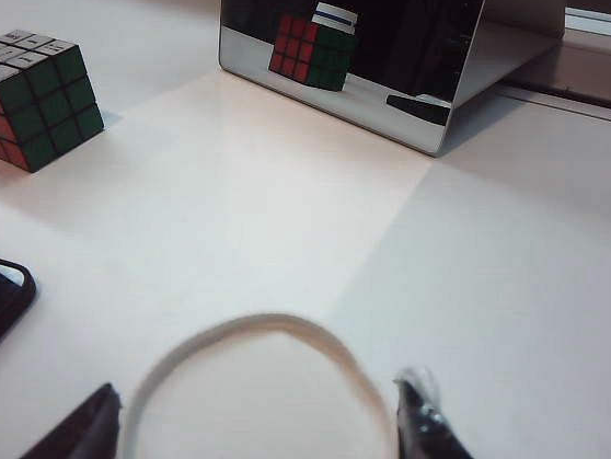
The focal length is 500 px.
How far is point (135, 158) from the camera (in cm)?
30.5
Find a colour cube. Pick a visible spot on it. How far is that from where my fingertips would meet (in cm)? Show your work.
Where the fingertips would meet: at (261, 388), depth ≈ 9.6 cm
Colour cube: at (23, 100), depth ≈ 27.6 cm
Ahead = object depth - fingertip depth = 27.6 - 9.6 = 18.0 cm
Right of the fingertips ≈ -14.8 cm
Down from the fingertips ≈ -8.9 cm
Straight-line distance = √(ahead² + right² + down²) = √(18.0² + (-14.8)² + (-8.9)²) = 24.9 cm
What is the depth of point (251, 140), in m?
0.319
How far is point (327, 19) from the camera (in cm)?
32.5
